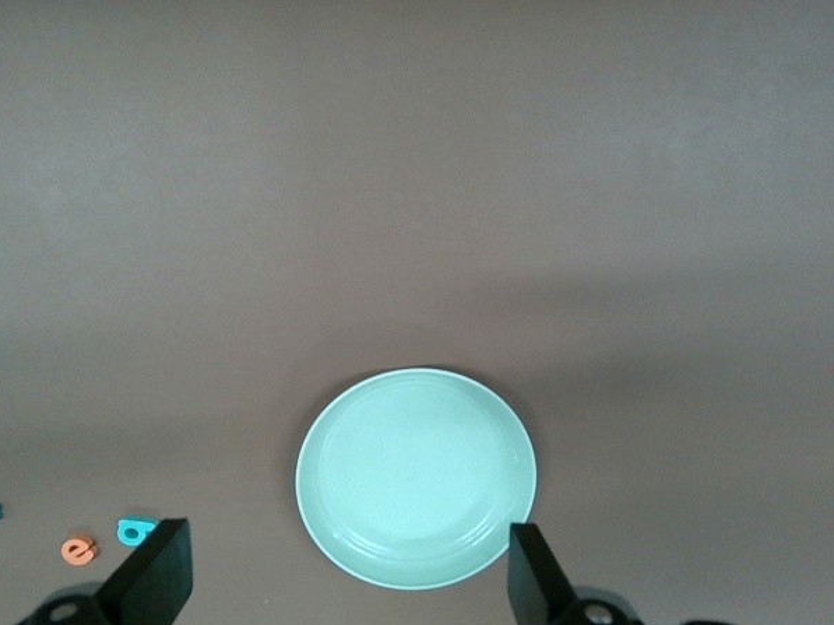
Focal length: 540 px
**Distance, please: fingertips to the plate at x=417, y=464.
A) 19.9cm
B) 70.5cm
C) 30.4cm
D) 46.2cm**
C

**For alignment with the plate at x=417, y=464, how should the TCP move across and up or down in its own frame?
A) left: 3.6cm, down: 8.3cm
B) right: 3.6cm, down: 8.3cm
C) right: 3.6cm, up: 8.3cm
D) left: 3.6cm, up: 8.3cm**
B

